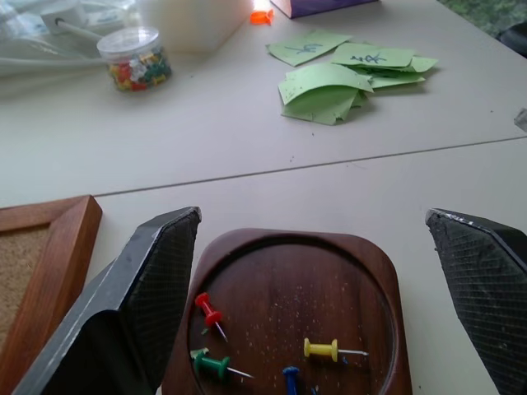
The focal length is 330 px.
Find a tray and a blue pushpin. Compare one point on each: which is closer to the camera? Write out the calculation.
Tray: at (282, 287), depth ≈ 16.2 cm
Blue pushpin: at (290, 372), depth ≈ 13.2 cm
Compare the depths: 13.2 < 16.2
Closer to the camera: blue pushpin
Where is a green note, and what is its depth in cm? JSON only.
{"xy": [297, 51], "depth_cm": 37.1}
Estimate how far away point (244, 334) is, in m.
0.148
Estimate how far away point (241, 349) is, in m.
0.144
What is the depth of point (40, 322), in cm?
15.1
